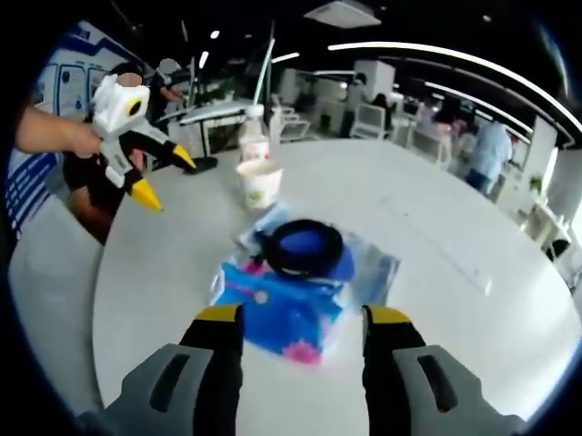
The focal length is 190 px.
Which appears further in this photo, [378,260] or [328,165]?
[328,165]

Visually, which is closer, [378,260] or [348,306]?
[348,306]

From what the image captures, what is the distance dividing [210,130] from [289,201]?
63.73 inches

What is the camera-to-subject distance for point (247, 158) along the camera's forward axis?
1.050ft

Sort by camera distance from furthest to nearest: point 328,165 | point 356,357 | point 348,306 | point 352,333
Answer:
point 328,165 > point 348,306 > point 352,333 > point 356,357

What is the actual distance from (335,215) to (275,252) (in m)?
0.146

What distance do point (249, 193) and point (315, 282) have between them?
0.170m

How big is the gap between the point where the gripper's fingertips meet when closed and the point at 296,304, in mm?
57

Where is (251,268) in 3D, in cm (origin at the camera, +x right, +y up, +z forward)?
(-5.8, -5.7, 22.0)

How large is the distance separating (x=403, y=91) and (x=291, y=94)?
237.3 cm

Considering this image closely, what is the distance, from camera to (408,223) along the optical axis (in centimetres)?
33.7

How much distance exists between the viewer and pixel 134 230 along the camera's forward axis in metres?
0.269

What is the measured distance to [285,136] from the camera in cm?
212.4

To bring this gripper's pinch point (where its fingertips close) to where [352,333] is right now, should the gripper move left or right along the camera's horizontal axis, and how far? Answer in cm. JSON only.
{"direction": "right", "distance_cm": 4.5}

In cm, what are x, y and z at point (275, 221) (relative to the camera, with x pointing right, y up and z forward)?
(-3.9, -0.1, 29.9)

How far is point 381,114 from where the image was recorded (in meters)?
2.102

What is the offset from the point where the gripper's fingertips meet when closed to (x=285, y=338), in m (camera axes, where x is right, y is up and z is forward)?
(-0.025, -0.055, 0.029)

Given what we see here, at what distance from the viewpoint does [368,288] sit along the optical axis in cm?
20.9

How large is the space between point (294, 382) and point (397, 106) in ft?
12.747

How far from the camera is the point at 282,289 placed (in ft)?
0.590

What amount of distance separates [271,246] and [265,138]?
19.6cm

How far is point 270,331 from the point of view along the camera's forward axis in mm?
165

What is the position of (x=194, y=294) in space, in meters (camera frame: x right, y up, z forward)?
(-0.130, -0.091, 0.198)

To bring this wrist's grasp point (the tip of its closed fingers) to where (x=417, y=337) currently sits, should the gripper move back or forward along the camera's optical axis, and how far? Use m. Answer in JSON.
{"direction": "back", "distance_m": 0.065}

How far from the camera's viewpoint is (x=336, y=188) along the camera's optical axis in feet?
1.392

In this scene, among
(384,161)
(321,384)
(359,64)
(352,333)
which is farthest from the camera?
(359,64)

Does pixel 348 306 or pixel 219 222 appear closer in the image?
pixel 348 306
